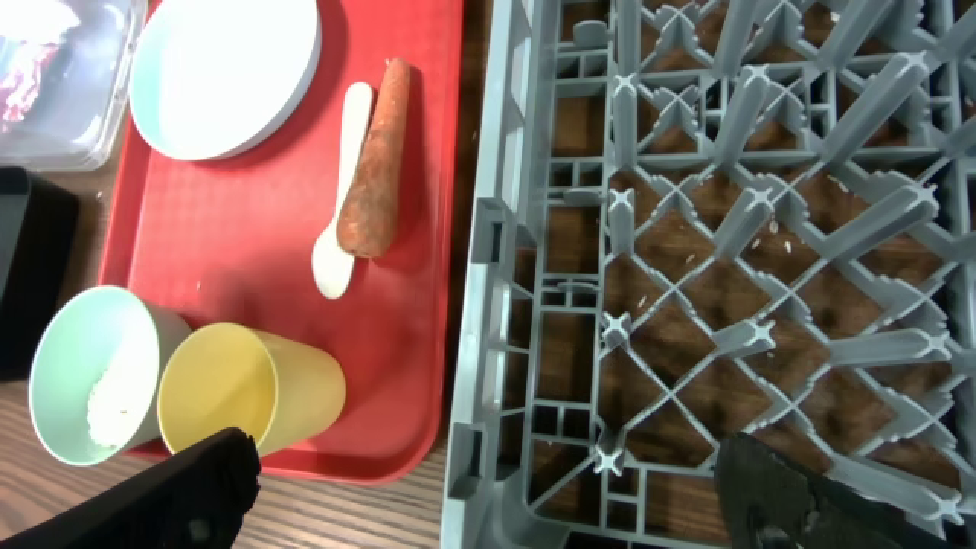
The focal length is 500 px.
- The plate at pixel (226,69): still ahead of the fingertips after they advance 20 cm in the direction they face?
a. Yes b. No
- a. Yes
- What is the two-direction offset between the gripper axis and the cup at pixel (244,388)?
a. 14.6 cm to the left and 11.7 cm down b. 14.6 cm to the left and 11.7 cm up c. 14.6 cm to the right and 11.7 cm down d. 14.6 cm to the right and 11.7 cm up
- a. 14.6 cm to the left and 11.7 cm down
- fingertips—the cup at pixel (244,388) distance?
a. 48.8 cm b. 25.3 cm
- b. 25.3 cm
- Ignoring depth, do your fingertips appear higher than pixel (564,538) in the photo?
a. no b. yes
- b. yes
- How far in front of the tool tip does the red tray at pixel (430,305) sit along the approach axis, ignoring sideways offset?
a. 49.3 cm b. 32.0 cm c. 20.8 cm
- c. 20.8 cm
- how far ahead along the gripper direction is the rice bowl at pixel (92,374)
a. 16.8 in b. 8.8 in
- b. 8.8 in
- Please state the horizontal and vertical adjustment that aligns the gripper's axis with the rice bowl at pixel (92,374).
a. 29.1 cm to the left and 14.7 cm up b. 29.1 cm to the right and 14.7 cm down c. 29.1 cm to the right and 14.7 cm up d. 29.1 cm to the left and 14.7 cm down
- d. 29.1 cm to the left and 14.7 cm down
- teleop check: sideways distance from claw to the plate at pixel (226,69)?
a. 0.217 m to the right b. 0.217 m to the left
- b. 0.217 m to the left
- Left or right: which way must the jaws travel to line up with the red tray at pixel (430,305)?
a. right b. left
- b. left
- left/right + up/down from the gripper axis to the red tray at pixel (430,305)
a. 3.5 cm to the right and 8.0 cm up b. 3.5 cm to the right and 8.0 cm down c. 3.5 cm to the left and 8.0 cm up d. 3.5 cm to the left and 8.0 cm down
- d. 3.5 cm to the left and 8.0 cm down
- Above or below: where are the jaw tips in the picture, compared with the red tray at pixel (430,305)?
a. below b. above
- a. below
